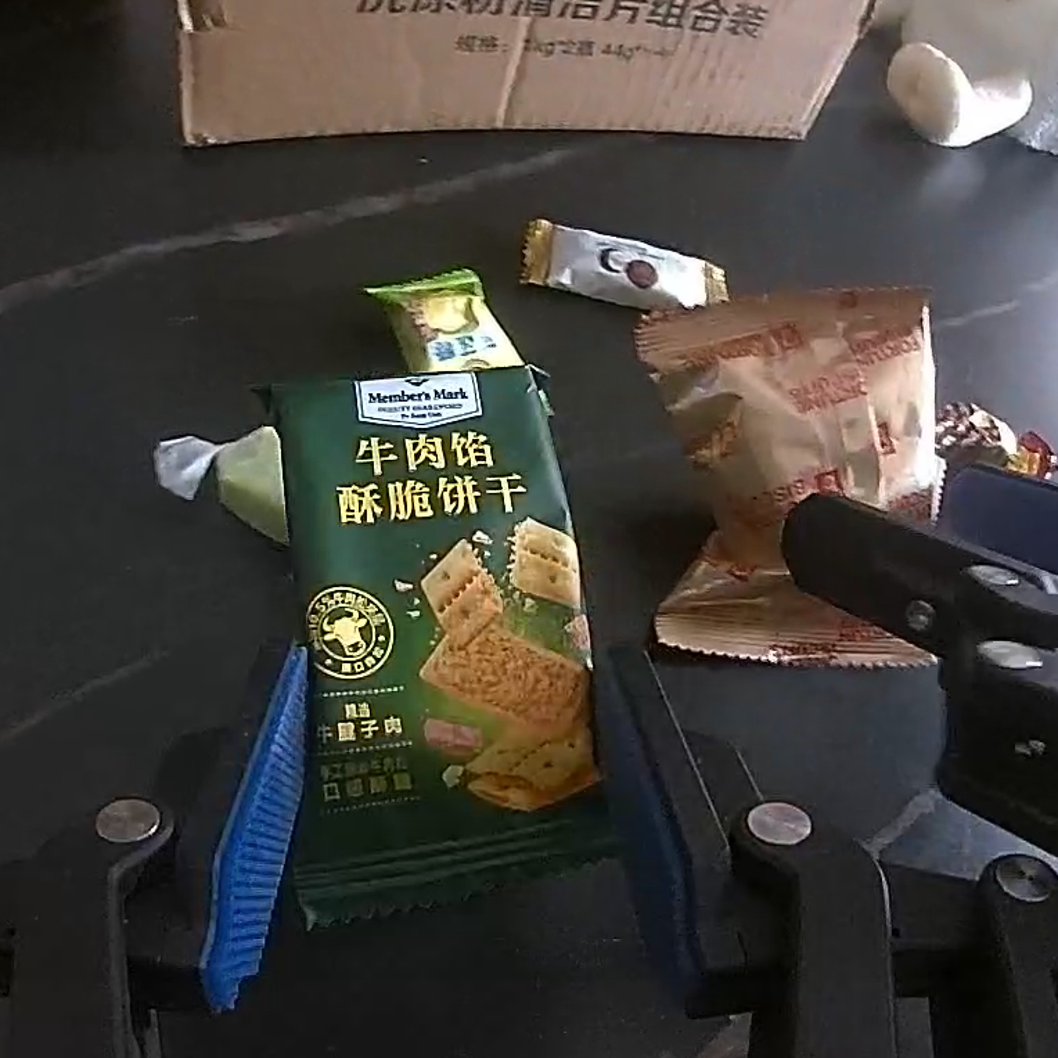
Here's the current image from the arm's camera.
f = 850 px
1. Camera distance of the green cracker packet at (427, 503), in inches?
about 5.2 in
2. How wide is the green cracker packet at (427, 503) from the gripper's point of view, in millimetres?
about 42 mm
